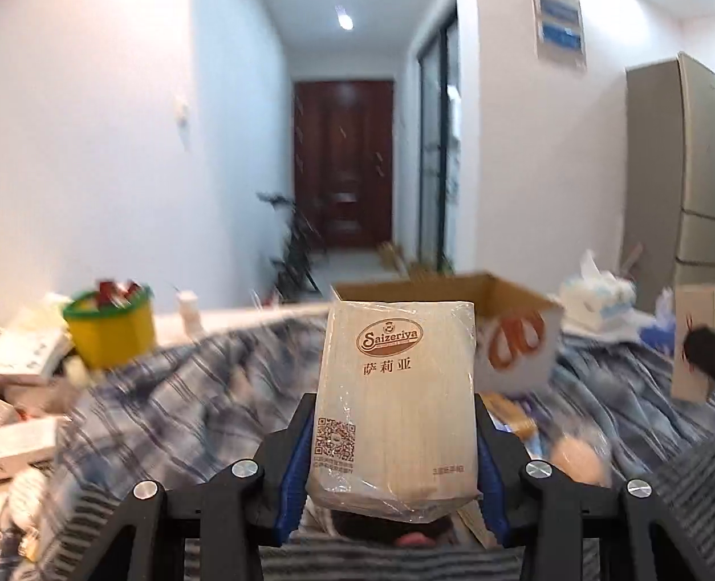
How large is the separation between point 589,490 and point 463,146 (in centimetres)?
184.3

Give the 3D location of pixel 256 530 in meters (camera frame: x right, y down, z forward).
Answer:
(-0.023, 0.050, 0.060)

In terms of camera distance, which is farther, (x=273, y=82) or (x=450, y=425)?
(x=273, y=82)

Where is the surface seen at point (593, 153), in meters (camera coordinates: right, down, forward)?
(1.218, -0.751, 1.440)

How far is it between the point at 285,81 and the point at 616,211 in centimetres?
330.5

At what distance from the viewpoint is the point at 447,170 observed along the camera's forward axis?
239.1 cm

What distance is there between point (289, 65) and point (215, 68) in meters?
2.499

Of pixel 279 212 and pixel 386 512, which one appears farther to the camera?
pixel 279 212

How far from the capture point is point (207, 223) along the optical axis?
150.2 cm

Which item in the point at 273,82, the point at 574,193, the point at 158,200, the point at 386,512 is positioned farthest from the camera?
the point at 273,82

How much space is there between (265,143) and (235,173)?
0.866m

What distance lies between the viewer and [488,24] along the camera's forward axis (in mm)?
1238

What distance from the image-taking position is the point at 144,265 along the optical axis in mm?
956

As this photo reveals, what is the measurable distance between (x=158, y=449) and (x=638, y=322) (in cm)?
72.4

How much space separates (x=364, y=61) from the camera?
352.6 centimetres

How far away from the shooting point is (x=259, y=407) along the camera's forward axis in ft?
0.977

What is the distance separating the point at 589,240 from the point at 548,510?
198.1cm

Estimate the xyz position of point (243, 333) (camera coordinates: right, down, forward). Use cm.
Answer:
(-13.7, 5.0, 40.3)

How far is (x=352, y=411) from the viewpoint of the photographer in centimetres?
9.7

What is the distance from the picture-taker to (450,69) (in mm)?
2115

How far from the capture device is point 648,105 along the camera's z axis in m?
1.170

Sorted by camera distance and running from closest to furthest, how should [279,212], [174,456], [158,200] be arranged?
[174,456] < [158,200] < [279,212]

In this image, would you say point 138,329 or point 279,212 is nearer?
point 138,329
